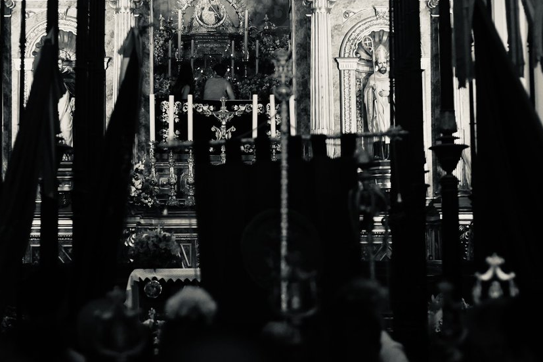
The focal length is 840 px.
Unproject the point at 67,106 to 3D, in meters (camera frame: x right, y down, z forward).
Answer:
(-2.28, -0.83, 9.31)

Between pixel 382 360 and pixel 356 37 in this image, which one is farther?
pixel 356 37

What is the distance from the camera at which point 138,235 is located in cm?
703

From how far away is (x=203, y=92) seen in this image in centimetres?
988

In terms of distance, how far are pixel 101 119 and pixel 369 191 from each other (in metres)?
1.81

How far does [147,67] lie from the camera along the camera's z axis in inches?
388

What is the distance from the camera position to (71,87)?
9559 mm

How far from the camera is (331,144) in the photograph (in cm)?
919

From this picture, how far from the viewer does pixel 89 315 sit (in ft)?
9.36

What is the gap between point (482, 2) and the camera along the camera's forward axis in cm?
421

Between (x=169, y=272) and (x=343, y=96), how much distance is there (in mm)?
4290

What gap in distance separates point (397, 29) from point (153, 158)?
4.47 metres

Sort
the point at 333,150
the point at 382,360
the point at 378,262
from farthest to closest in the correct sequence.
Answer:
the point at 333,150, the point at 378,262, the point at 382,360

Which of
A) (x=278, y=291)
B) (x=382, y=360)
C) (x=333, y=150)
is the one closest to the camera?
(x=382, y=360)

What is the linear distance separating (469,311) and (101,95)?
279 cm

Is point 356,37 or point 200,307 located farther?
point 356,37

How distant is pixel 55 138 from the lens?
432 cm

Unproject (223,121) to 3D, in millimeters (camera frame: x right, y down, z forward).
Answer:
(-543, -676, 9453)

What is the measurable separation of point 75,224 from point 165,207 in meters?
3.15

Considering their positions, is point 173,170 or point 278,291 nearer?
point 278,291

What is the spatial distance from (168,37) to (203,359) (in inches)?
368

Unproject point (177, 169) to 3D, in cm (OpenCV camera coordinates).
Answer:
(-99, -12, 881)

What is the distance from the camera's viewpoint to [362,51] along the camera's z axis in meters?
9.93
